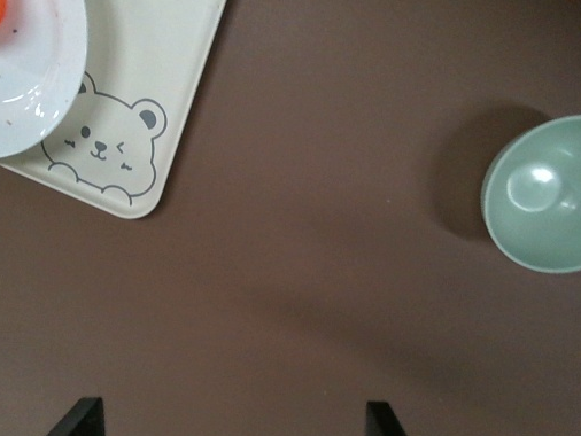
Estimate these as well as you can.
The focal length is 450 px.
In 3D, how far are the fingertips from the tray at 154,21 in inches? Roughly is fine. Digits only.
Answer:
13
